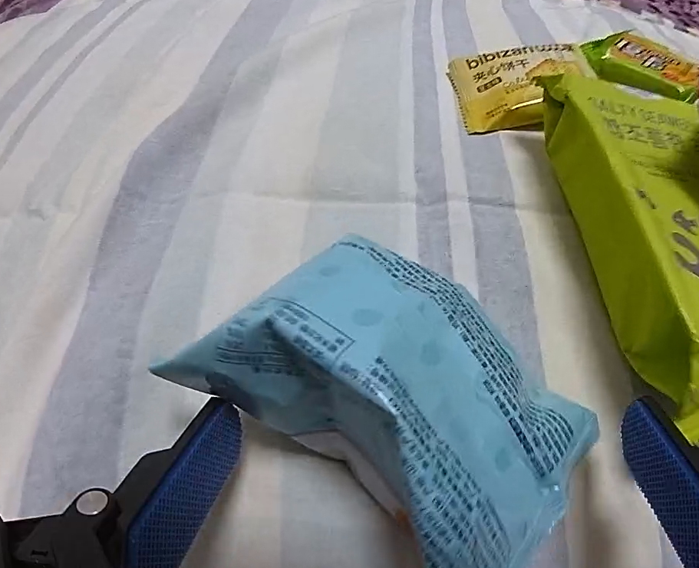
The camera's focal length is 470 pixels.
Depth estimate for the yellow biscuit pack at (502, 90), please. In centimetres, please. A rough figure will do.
20 centimetres
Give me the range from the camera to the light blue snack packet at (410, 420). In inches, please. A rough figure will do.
3 inches
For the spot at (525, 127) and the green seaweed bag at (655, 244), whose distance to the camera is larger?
The spot at (525, 127)
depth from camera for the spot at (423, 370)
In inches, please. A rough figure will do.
4 inches
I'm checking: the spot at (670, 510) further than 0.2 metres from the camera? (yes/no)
No
